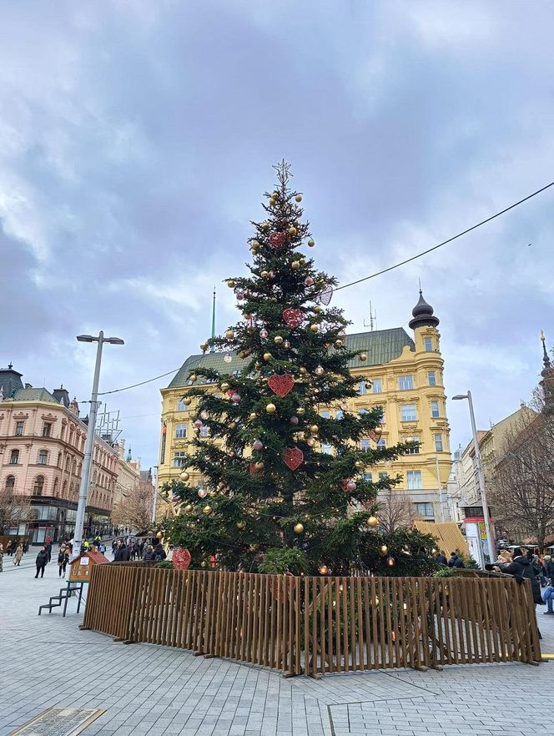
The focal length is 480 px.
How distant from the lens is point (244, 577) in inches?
332

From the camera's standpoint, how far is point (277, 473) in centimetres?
1164

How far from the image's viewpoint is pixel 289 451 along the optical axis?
11.3 metres

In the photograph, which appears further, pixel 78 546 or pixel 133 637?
pixel 78 546

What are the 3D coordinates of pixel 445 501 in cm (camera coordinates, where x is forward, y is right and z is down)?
(4681, 1629, 1289)

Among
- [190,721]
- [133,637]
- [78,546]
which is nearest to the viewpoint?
[190,721]

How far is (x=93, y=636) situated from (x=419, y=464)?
41.9m

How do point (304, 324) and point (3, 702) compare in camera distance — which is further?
point (304, 324)

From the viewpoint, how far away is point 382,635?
796 centimetres

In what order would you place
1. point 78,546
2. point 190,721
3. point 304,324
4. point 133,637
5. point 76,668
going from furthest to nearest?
point 78,546, point 304,324, point 133,637, point 76,668, point 190,721

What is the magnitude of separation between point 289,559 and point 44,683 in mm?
4244

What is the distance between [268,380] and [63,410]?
197ft

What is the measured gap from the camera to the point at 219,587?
868 cm

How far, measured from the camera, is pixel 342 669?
306 inches

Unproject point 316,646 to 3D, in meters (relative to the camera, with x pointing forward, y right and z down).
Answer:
(7.59, 0.62, 4.37)

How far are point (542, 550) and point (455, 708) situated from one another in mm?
31733

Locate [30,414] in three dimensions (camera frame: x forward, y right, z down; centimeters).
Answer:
(6238, -3183, 598)

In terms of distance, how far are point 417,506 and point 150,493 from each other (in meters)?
37.3

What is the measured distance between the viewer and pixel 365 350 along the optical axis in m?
12.1

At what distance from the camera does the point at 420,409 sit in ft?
163

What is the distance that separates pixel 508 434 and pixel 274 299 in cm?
3877

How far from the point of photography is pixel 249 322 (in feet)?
41.7
